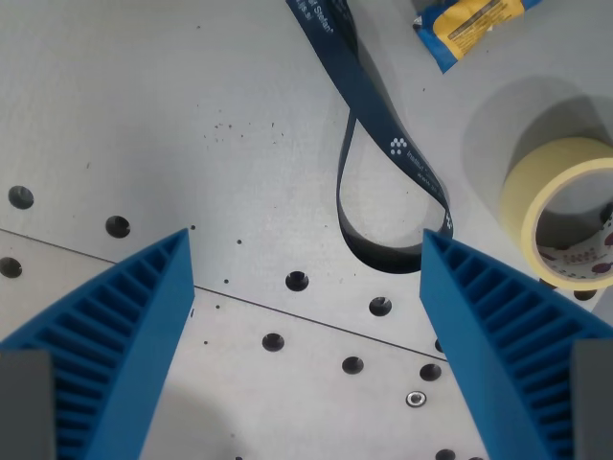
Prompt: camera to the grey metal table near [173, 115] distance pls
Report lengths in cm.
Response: Maybe 40.5 centimeters.

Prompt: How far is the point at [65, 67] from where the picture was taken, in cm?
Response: It's 39.2 centimeters away.

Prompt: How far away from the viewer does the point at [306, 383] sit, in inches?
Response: Somewhere near 20.0 inches.

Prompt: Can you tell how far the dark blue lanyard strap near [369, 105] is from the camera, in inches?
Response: Estimated at 15.5 inches.

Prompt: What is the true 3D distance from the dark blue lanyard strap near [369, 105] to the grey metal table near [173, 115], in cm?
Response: I'd say 13.6 centimeters.

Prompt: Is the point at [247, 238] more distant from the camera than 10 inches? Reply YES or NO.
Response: YES

